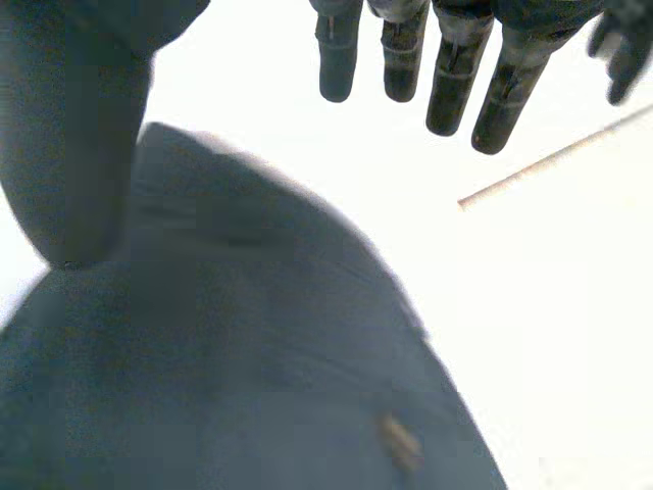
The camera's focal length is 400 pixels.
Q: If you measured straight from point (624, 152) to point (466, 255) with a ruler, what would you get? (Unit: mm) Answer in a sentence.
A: Point (624, 152) and point (466, 255) are 322 mm apart.
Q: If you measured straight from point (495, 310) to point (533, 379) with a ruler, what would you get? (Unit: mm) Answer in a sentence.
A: Point (495, 310) and point (533, 379) are 130 mm apart.
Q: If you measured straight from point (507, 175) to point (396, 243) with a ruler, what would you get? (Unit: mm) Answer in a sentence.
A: Point (507, 175) and point (396, 243) are 461 mm apart.
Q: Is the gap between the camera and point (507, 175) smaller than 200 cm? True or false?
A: true
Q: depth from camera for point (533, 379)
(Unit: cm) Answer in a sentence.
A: From where the picture was taken, point (533, 379) is about 64.5 cm away.
